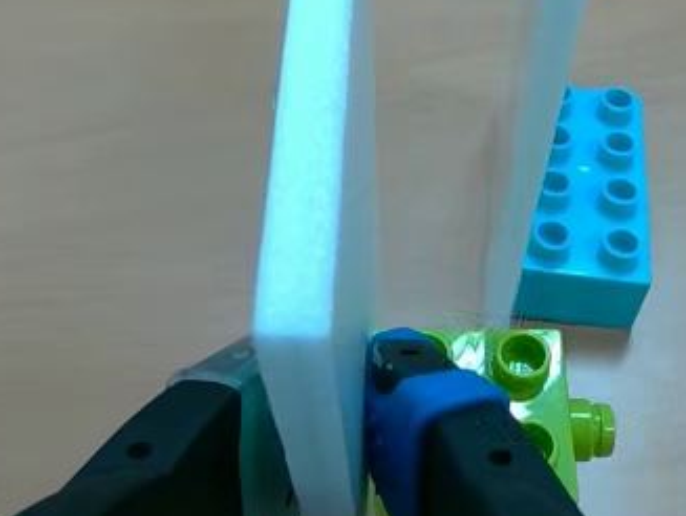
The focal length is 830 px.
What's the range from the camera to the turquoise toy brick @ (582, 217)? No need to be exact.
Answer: ~0.20 m
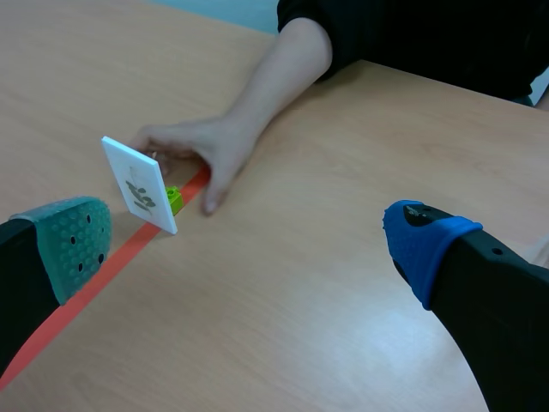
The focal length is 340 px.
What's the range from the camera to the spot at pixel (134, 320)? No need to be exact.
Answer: ~0.30 m
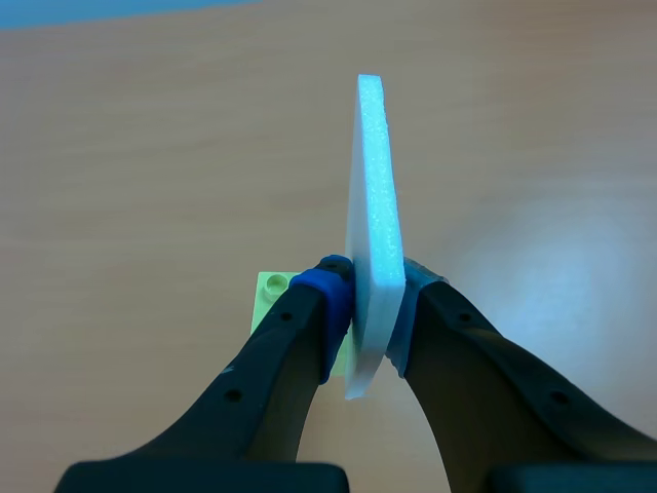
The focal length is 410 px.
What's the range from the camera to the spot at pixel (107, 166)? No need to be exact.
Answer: ~0.29 m
